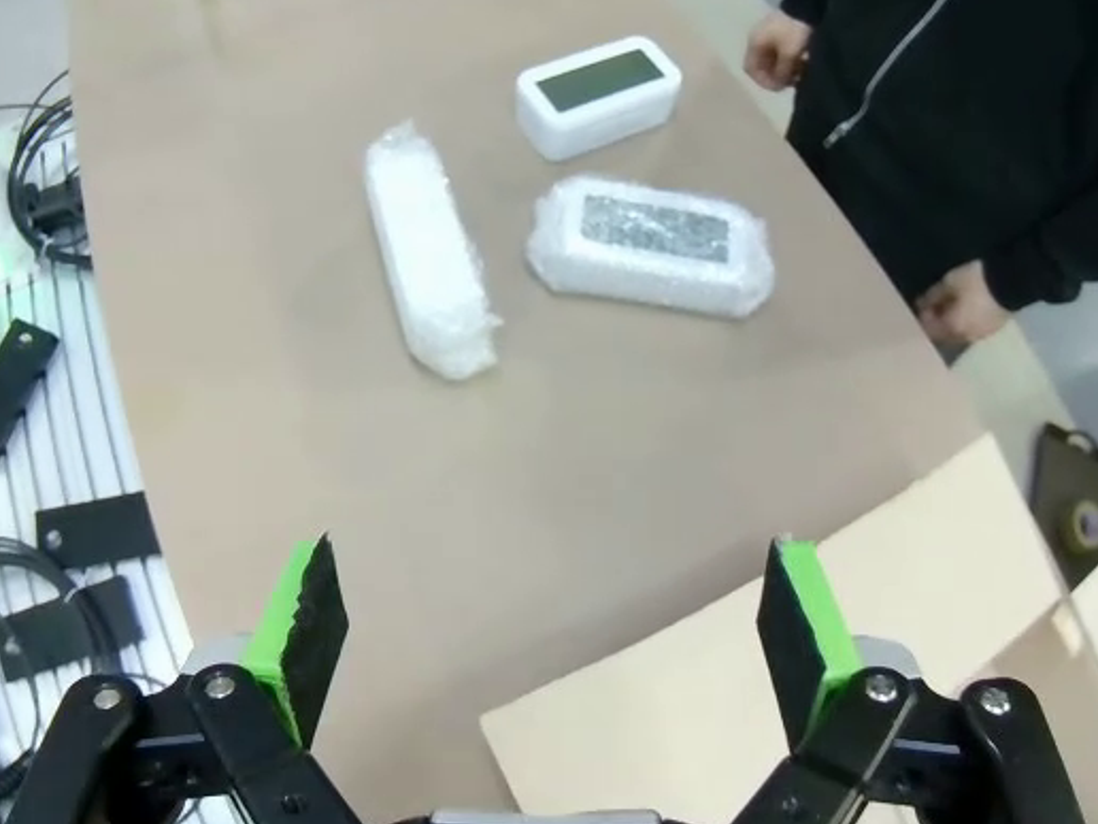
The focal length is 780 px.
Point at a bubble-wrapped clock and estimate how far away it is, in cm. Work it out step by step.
Position in the image: (654, 245)
Opposite edges: (535, 227), (772, 264)
Size in pixels = sqrt((772 - 535)^2 + (264 - 227)^2) = 240 px
Real size: about 17.6 cm
Depth = focal length * real size / size in pixels = 780 * 17.6 / 240 = 57.2 cm
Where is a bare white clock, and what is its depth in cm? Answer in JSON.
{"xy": [596, 96], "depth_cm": 60.8}
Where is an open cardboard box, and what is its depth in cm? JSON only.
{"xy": [724, 703], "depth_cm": 34.1}
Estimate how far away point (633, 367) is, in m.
0.553
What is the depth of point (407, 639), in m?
0.461
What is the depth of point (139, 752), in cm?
8.8
